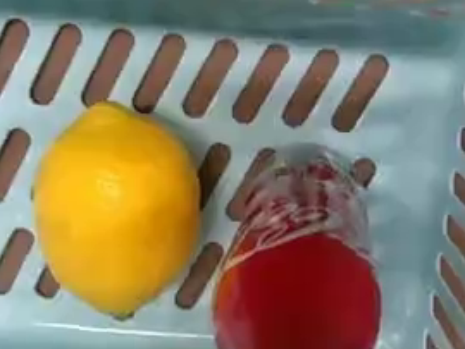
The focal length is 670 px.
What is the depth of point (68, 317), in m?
0.32
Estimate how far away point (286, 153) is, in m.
0.28
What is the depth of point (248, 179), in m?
0.30
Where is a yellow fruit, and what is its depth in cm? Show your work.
Position in the image: (114, 198)
Endpoints: (52, 271), (180, 143)
Span in pixels = sqrt((180 - 52)**2 + (271 - 143)**2) = 181 px
Actual span ~ 7.1 cm
Depth = focal length * actual span / span in pixels = 670 * 7.1 / 181 = 26.3 cm
